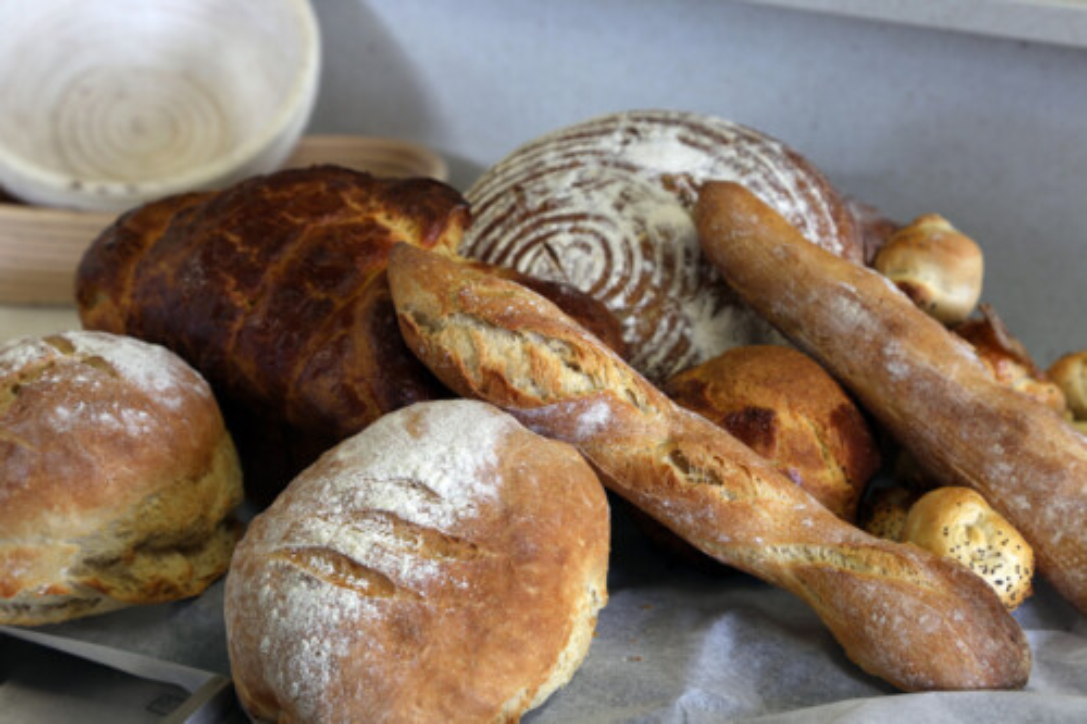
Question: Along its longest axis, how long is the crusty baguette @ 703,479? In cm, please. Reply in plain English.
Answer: Around 38.5 centimeters, longest side.

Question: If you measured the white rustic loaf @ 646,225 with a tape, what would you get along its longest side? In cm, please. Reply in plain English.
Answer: Around 24.2 centimeters long.

